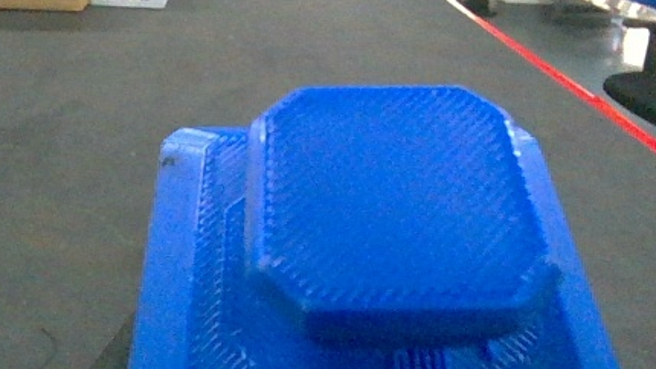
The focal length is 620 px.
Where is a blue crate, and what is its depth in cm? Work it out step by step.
Position in the image: (475, 366)
Edges: (141, 298), (592, 298)
Apparent span = 592 - 141 = 451 px
True span ≈ 5.1 cm
Distance = focal length · true span / apparent span = 620 · 5.1 / 451 = 7.0 cm
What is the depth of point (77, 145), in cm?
66.3
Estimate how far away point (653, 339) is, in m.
0.448
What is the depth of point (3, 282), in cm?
45.8
